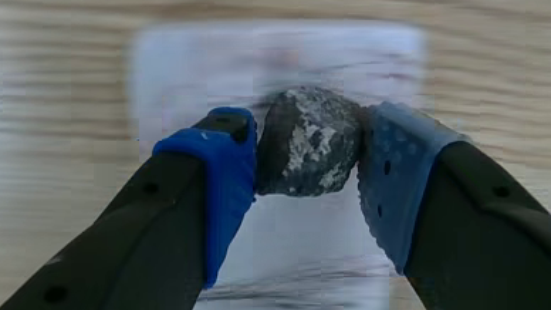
How wide should I open the fingers to get around the mineral @ <308, 141> in centimeters? No need to be exact. Answer: 2 centimeters
In this picture, how far from the camera is the white streak plate @ <367, 61> in centimeters? No need to be exact. Answer: 12 centimeters
How far away does the mineral @ <308, 141> sit from the point where this was shot in centimeters? No need to be exact. Answer: 12 centimeters
